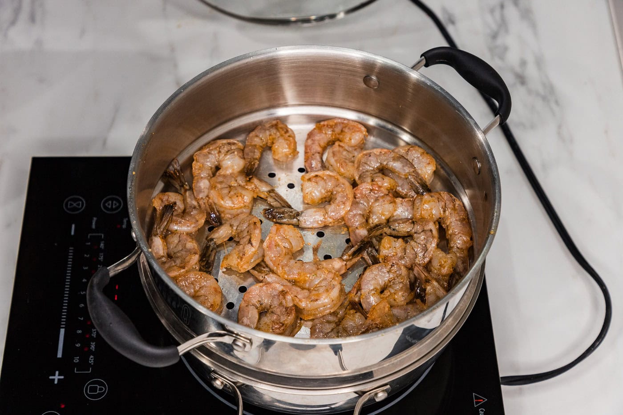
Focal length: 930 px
Q: Identify whichever of the second black pot handle seen at (x=127, y=329) and the surface at (x=252, y=119) lies farther from the camera.
A: That would be the surface at (x=252, y=119).
Q: please estimate depth for the surface at (x=113, y=232)
[inches]
A: Approximately 30.4 in.
Q: What's the distance to the surface at (x=593, y=300) from the camera position? [inches]
A: It's roughly 31.2 in from the lens.
Q: What's the length of the vector from the second black pot handle seen at (x=127, y=329) to the surface at (x=593, y=300)? [inches]
A: Somewhere around 15.9 in.
Q: How far is the surface at (x=543, y=281) from the surface at (x=113, y=232)? [inches]
A: Roughly 14.3 in in a straight line.
Q: distance camera the surface at (x=543, y=281)
[inches]
A: It's roughly 31.3 in from the lens.
